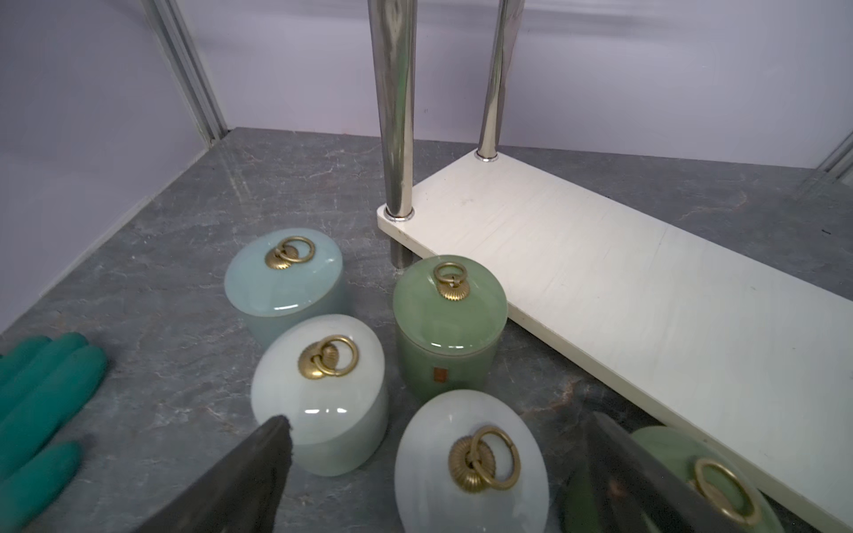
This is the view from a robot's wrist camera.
The straight-line distance between the gripper tips and the pale white canister at <323, 388> is 0.086 metres.
